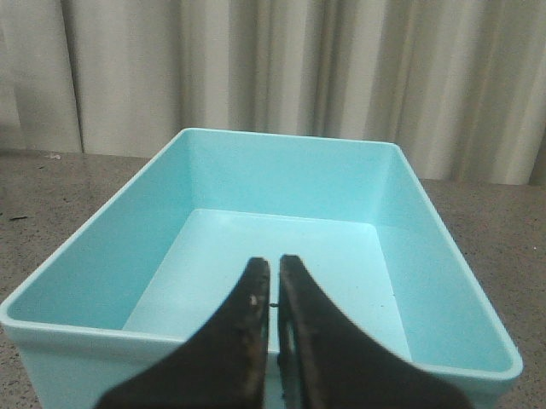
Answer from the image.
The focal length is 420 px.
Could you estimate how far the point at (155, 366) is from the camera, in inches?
~2.4 inches
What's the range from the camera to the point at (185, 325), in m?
~0.326 metres
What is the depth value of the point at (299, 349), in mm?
~67 millimetres
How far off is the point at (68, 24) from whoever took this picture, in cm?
~58.4 centimetres
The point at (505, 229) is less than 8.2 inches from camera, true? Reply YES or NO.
NO
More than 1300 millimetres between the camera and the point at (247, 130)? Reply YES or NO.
NO
